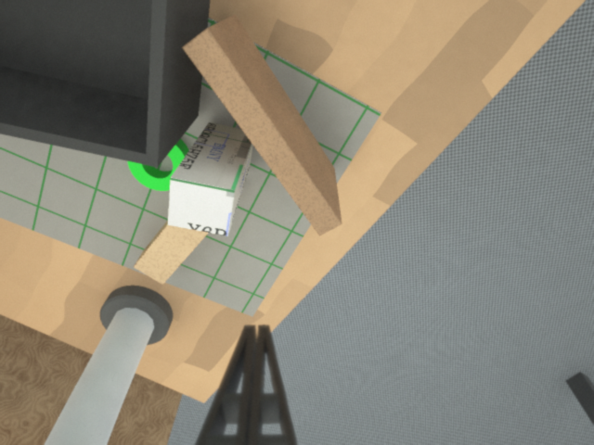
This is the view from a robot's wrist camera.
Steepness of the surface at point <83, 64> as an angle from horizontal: 0°
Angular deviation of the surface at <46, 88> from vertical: 0°
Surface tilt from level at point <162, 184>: 0°
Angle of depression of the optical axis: 59°
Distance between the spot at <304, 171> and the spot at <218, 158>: 8.0 cm
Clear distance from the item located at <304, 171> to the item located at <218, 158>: 2.7 cm
